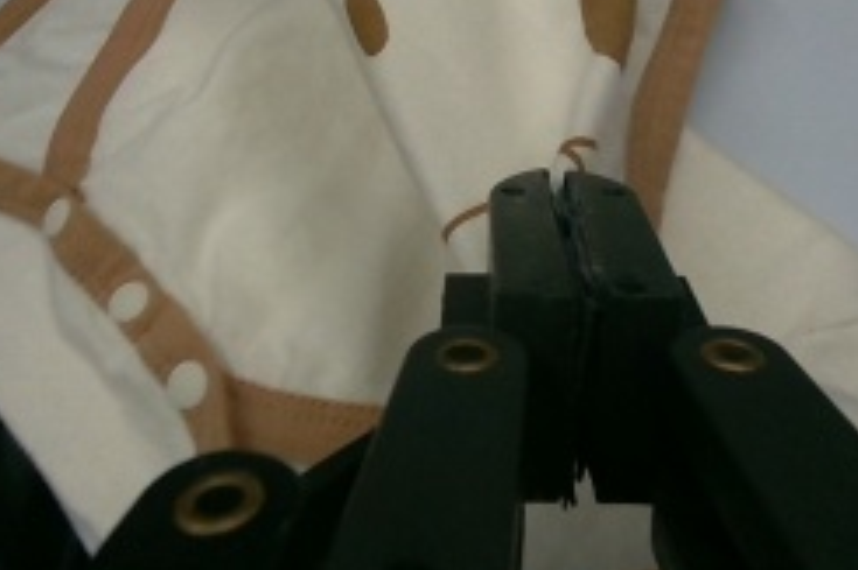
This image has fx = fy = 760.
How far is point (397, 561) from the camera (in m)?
0.05
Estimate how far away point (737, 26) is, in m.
0.20
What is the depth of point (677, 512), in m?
0.07
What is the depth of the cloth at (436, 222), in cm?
16.7
